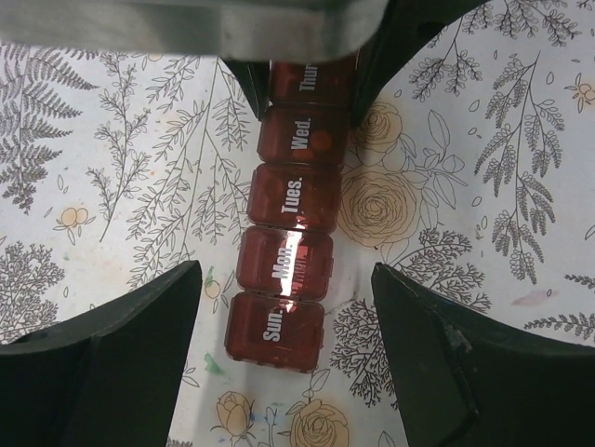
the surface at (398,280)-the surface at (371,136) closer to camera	the surface at (398,280)
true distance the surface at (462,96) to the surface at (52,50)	9.5 in
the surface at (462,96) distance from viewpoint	7.0 in
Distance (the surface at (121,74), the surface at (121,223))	3.5 in
